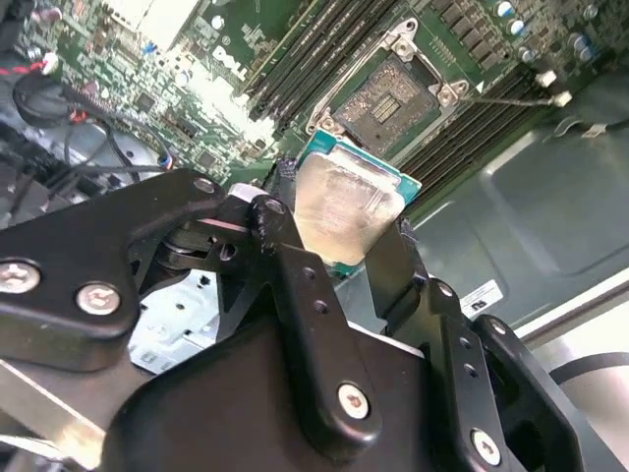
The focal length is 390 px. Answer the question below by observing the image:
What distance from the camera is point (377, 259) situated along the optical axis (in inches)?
5.89

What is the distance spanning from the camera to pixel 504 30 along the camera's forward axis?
24.9 centimetres

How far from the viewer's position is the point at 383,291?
13.6 cm

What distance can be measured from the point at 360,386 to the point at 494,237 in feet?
0.735

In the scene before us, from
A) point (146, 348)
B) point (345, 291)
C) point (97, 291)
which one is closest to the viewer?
point (97, 291)

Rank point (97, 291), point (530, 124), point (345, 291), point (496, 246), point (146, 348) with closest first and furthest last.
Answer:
point (97, 291) → point (496, 246) → point (530, 124) → point (146, 348) → point (345, 291)

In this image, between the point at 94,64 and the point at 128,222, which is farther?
the point at 94,64

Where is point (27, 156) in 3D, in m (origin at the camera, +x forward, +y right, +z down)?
(0.228, -0.169, -0.046)

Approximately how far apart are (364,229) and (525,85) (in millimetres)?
198

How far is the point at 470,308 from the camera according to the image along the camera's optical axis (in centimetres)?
23.9

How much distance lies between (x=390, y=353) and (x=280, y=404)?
0.108 ft

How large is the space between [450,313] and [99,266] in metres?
0.088

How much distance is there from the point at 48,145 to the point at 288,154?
176mm

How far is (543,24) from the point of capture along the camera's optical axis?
0.811 ft

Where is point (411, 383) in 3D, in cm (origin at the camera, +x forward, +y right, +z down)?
(8.2, 2.1, 3.1)

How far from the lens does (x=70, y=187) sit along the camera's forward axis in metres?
0.250

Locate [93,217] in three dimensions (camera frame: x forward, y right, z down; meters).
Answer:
(0.075, -0.042, -0.003)

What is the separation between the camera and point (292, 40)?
0.252 metres

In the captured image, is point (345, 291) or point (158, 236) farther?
point (345, 291)

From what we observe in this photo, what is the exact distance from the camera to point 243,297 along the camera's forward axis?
100mm

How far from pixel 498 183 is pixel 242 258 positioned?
243 millimetres

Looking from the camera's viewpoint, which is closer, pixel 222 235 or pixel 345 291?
pixel 222 235

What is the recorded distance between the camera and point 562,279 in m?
0.202
